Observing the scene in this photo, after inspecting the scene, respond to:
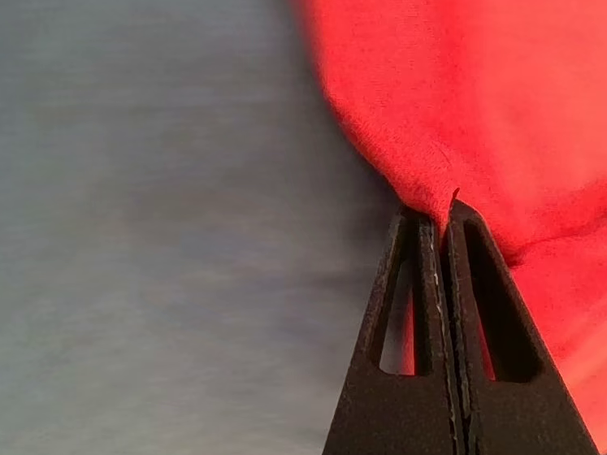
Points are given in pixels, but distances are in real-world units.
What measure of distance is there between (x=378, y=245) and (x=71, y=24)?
82 mm

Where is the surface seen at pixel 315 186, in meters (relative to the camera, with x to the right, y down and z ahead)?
(0.003, -0.010, 0.127)

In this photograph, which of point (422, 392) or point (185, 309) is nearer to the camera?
point (422, 392)

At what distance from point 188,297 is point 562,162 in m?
0.104

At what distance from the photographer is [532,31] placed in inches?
4.95

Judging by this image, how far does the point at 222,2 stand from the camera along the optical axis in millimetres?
115

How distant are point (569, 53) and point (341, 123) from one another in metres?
0.065

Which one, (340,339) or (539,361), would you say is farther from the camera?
(340,339)

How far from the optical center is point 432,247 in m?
0.109

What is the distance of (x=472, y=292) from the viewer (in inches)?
3.81

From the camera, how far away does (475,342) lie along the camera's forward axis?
0.086 meters

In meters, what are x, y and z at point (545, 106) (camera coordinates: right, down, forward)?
(0.064, -0.032, 0.132)

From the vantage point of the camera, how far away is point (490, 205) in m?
0.132

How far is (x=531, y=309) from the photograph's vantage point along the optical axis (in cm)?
13.4

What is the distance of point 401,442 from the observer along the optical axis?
0.071 meters

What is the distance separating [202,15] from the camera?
4.53 inches

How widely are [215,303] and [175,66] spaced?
0.178 ft

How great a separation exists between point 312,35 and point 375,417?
3.26 inches

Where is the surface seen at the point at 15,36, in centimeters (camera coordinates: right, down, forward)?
(-5.5, -3.7, 11.2)

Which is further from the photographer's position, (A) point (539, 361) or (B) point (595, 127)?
(B) point (595, 127)
